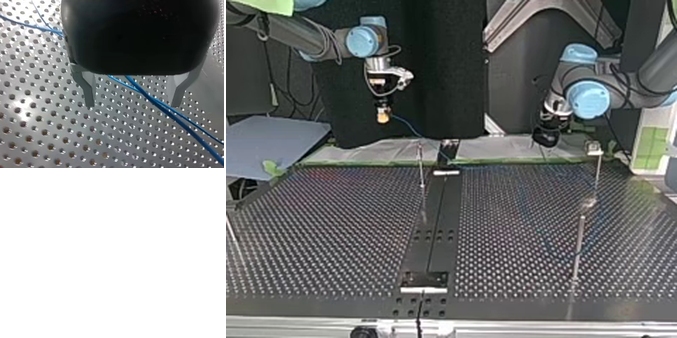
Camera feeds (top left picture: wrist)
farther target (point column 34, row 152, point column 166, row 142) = point column 166, row 142
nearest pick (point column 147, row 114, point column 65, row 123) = point column 65, row 123
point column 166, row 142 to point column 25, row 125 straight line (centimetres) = 20.8
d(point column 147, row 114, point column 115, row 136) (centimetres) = 7.0
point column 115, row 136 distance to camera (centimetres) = 30.6
